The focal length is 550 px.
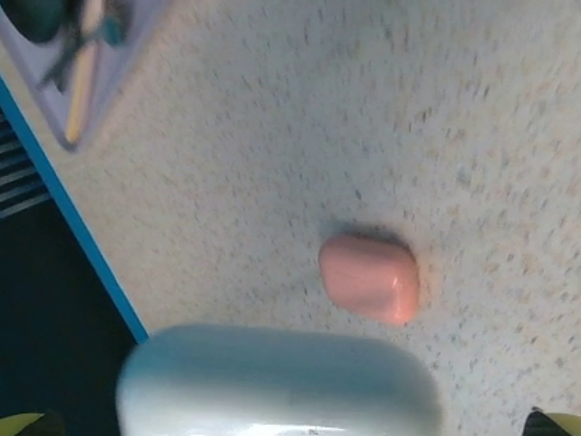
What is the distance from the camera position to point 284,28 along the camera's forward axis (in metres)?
0.285

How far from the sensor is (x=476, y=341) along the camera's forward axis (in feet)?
0.907

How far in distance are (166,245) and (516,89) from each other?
13.38 inches

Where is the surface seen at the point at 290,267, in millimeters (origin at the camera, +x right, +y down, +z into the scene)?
(0, 33, 364)

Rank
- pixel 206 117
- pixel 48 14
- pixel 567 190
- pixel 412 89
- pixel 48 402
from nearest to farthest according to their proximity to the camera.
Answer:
pixel 567 190 → pixel 412 89 → pixel 206 117 → pixel 48 14 → pixel 48 402

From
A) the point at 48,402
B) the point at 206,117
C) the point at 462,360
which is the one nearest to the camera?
the point at 462,360

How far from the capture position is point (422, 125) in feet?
0.819

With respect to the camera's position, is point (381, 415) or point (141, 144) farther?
point (141, 144)

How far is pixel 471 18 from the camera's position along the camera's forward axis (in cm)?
21.5

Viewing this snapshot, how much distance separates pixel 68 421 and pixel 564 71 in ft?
1.987

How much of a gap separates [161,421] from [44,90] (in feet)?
1.637

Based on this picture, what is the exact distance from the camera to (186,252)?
460 mm

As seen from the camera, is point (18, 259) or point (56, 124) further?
point (18, 259)

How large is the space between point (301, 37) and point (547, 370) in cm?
19.9

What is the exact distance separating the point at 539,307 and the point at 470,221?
4.8 centimetres

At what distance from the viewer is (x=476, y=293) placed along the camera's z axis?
0.265 m

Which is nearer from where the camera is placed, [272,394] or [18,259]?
[272,394]

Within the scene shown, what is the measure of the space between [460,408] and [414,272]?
0.089 meters

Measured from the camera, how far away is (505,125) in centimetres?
22.2

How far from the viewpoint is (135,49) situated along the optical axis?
38.3 cm

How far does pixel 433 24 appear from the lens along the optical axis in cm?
22.7

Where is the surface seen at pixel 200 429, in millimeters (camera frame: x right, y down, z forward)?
(-15, 36, 92)

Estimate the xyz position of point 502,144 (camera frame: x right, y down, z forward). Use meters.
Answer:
(0.086, -0.030, 0.226)
